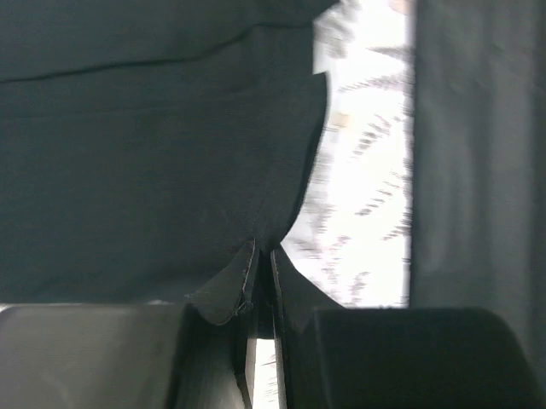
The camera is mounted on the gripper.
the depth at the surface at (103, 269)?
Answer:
21.0 cm
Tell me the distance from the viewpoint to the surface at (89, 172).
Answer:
20.8 cm
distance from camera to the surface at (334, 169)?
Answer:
19.5 cm
